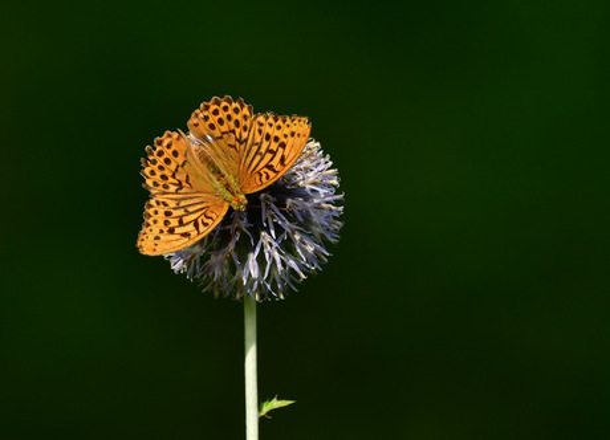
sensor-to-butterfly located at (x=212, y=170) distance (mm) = 296
